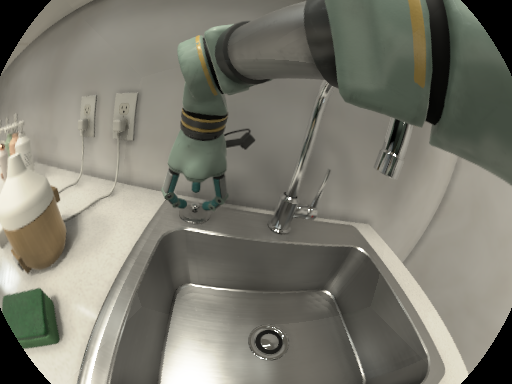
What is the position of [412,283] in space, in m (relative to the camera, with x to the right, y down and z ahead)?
(0.395, 0.231, 0.250)

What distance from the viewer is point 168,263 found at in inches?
11.23

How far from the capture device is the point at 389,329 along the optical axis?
18.9 centimetres

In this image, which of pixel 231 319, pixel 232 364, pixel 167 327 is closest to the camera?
pixel 232 364

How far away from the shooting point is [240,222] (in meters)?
0.36

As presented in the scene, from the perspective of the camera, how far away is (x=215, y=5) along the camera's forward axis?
0.654 ft

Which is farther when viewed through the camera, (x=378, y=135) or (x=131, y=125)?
(x=378, y=135)

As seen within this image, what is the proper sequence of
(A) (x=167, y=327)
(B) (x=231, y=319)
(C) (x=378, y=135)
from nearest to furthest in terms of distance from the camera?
1. (A) (x=167, y=327)
2. (B) (x=231, y=319)
3. (C) (x=378, y=135)

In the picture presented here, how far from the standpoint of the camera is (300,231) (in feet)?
1.23

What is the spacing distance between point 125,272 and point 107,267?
1.39 inches

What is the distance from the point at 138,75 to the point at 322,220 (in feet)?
1.99

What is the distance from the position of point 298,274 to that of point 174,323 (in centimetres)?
31.2

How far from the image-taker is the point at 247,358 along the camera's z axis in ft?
0.72

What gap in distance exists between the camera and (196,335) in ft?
0.79

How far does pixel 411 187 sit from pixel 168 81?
0.84m

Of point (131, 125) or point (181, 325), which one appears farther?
point (131, 125)

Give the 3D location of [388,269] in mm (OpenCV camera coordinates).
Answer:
(321, 188, 291)

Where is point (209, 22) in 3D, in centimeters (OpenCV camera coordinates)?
(-10.0, -36.3, 22.2)

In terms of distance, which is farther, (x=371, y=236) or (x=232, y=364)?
(x=371, y=236)

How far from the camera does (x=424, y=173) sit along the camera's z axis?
1.431 ft

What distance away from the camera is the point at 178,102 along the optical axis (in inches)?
11.83

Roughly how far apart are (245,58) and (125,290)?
27.3 centimetres

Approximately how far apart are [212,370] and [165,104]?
0.55 metres
